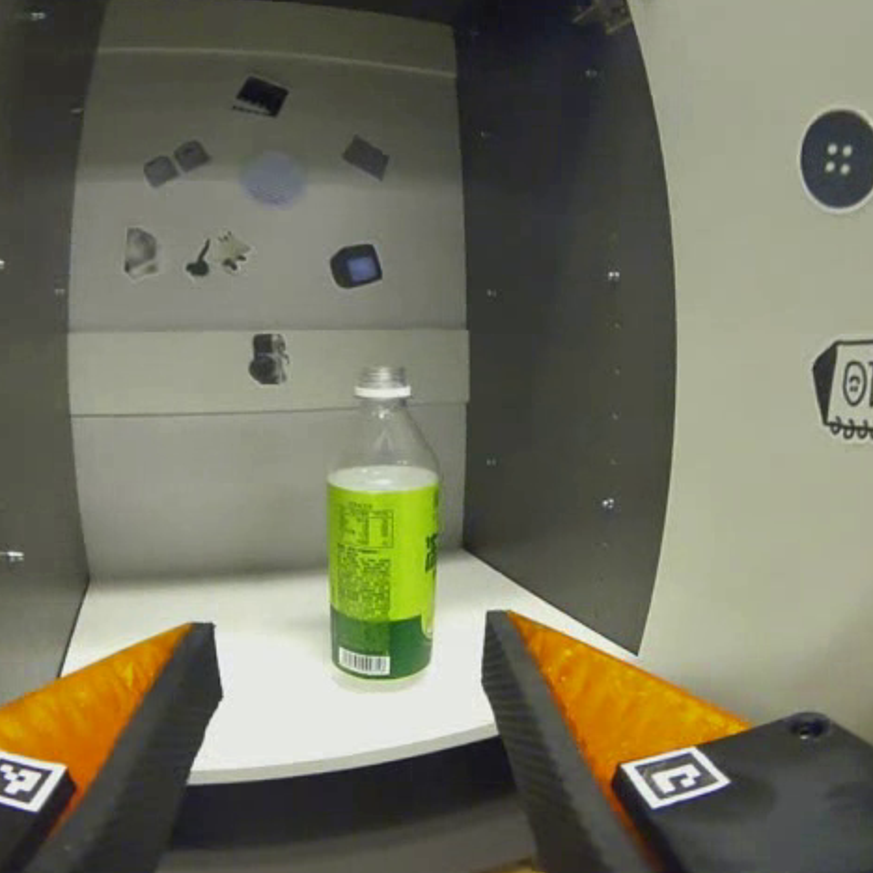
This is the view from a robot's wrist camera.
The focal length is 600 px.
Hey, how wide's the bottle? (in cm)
About 5.8 centimeters.
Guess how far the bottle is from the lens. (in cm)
About 30.3 centimeters.
